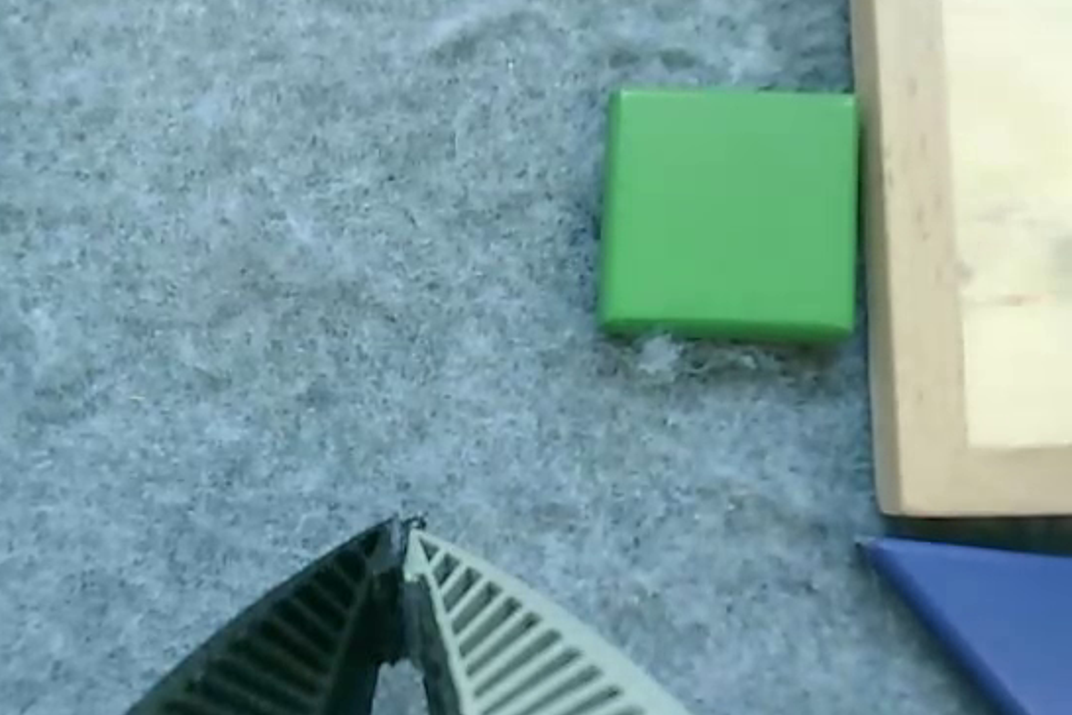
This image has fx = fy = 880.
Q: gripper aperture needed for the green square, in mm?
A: It measures about 35 millimeters.
